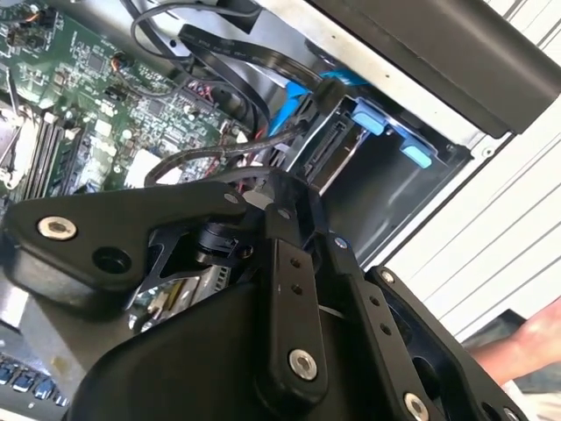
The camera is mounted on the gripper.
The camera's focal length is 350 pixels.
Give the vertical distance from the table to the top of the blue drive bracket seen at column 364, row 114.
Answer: around 14.9 centimeters
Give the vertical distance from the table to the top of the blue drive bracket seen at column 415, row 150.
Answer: around 15.1 centimeters
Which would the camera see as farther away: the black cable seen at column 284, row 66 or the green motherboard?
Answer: the green motherboard
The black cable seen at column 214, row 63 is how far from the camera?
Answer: around 20.3 centimeters
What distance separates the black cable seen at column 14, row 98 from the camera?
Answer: around 30.8 centimeters
